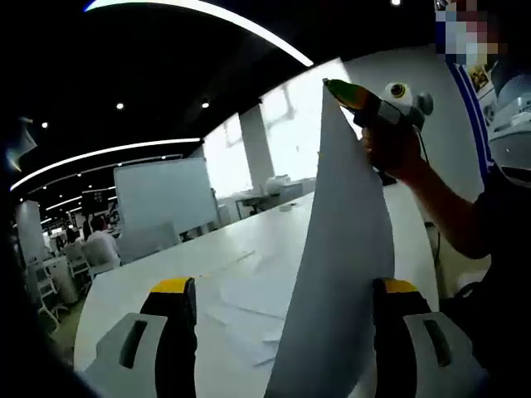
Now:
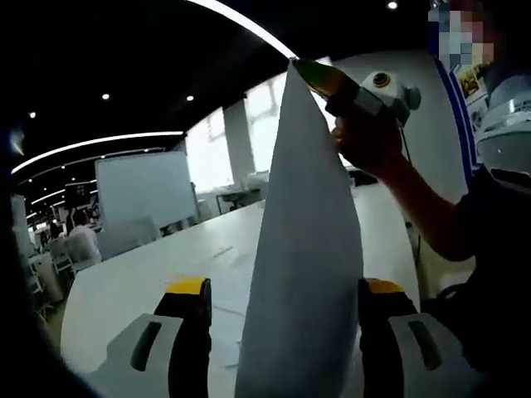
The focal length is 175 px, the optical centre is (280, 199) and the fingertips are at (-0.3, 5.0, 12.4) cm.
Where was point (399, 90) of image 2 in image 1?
[414, 99]
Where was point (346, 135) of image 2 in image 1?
[373, 144]
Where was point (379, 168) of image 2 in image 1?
[399, 169]
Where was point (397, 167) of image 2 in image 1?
[417, 168]
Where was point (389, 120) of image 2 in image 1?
[407, 127]
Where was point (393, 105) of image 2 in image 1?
[410, 114]
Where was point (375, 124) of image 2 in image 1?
[396, 131]
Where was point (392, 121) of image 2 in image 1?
[410, 127]
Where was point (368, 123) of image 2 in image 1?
[390, 131]
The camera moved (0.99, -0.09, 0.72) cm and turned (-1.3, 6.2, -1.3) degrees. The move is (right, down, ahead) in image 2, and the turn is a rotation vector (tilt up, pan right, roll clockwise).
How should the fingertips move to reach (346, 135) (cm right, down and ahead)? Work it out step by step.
In image 1: (373, 144)
Lens distortion: too large to triangulate
Depth by eye ≈ 21.5 cm
Right of the camera ≈ 8.9 cm
Down from the camera ≈ -8.7 cm
Offset = (right, down, depth) - fingertips = (8.9, -8.7, 21.5) - (-0.3, 5.0, 12.4) = (9.2, -13.7, 9.1) cm
Is that point where the fingertips would close? no
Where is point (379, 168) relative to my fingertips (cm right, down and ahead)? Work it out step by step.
In image 1: (399, 169)
Lens distortion: too large to triangulate
Depth by eye ≈ 22.7 cm
Right of the camera ≈ 14.6 cm
Down from the camera ≈ -4.6 cm
Offset = (right, down, depth) - fingertips = (14.6, -4.6, 22.7) - (-0.3, 5.0, 12.4) = (14.9, -9.6, 10.3) cm
Is that point where the fingertips would close? no
